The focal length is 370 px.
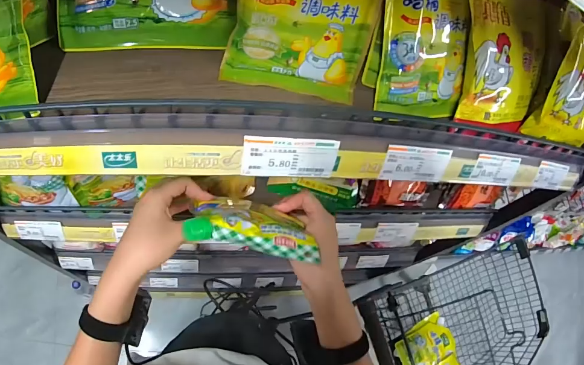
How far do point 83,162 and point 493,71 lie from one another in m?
0.401

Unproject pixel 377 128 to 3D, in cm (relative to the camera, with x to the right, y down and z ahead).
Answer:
(8.1, -5.0, 34.2)

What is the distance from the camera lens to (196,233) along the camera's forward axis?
1.076 ft

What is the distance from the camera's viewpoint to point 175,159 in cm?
30.4

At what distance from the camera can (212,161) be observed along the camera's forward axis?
0.313 meters

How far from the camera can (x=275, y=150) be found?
320 mm

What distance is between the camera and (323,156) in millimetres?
336

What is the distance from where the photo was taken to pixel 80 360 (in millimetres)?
304

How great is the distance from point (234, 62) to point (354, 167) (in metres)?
0.147

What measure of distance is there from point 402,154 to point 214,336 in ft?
1.303

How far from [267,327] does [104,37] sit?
19.47 inches

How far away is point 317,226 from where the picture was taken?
0.417 m

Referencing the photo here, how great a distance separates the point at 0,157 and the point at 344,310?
0.379 meters

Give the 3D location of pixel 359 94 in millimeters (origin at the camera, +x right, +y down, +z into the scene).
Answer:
(68, -85, 352)

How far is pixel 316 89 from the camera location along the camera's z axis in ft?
1.111

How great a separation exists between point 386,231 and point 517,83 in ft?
1.109

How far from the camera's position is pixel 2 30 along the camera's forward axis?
0.216 metres

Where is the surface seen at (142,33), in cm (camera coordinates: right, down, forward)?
(-13.0, -14.0, 30.1)
